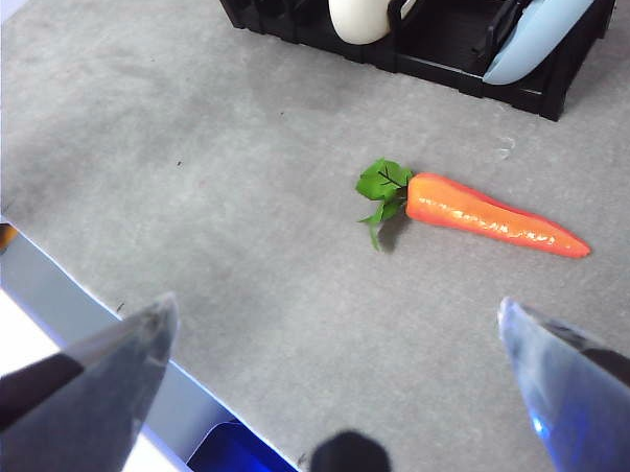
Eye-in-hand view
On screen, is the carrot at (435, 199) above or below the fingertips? Above
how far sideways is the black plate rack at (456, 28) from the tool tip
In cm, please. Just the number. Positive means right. 11.7
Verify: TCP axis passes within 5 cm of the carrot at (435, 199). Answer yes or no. No
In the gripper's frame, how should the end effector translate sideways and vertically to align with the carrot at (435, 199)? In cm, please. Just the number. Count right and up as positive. 7.3, -4.7
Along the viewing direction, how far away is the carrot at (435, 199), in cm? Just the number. 37.0
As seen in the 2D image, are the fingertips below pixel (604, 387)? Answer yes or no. No
